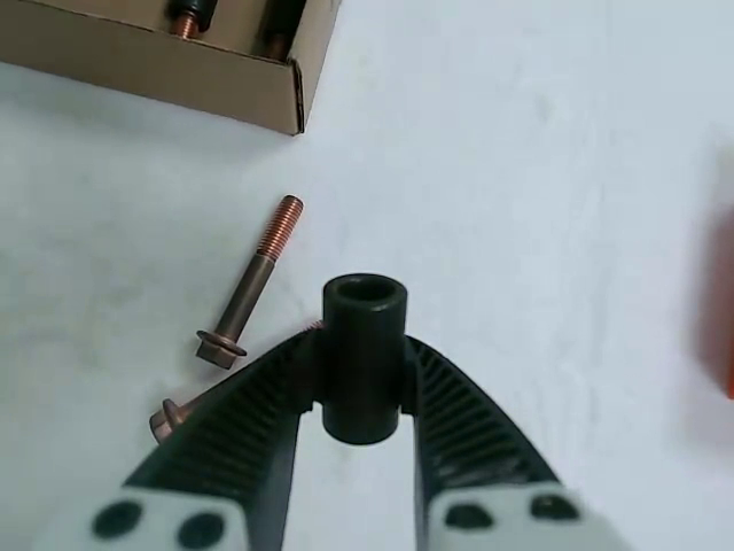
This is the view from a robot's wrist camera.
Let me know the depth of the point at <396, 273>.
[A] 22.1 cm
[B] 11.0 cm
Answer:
A
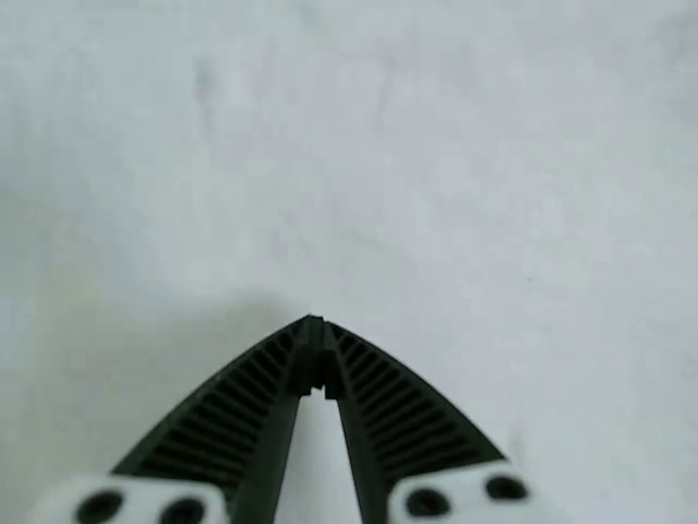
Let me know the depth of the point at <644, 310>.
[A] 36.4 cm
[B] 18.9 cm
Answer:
B
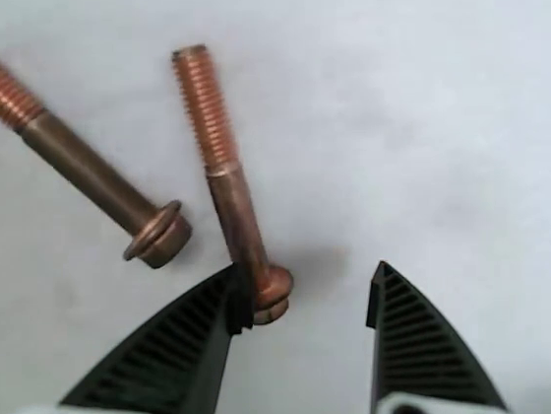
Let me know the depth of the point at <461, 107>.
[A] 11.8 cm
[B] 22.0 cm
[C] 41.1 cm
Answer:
A
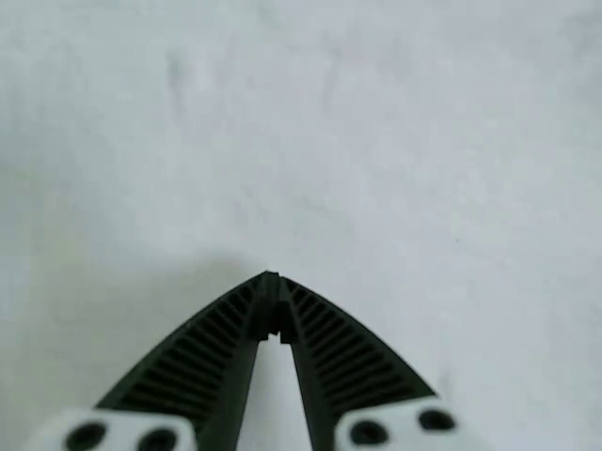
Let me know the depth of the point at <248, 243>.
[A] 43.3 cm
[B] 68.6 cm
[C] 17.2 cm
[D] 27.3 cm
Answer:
C
